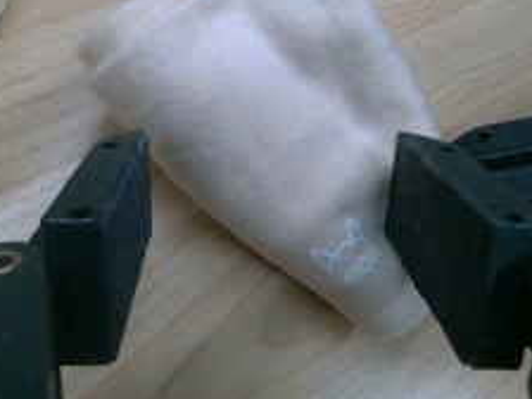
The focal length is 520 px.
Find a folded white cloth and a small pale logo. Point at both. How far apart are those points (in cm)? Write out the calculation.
Folded white cloth: at (276, 108), depth ≈ 9.5 cm
Small pale logo: at (347, 255), depth ≈ 9.6 cm
Difference across the image ≈ 3.0 cm
Depth difference = 9.6 − 9.5 = 0.1 cm
Distance = √(difference across the image² + depth difference²) = √(3.0² + 0.1²) = 3.0 cm
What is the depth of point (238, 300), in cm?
11.5
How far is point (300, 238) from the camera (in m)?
0.095
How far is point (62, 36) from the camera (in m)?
0.141
